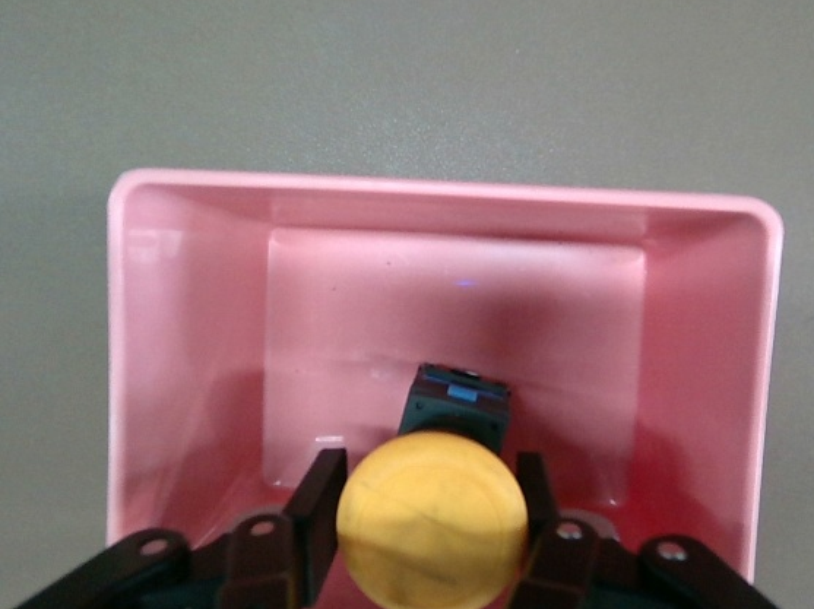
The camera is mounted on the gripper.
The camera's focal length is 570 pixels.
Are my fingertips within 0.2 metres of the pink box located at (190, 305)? Yes.
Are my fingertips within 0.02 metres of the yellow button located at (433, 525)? No.
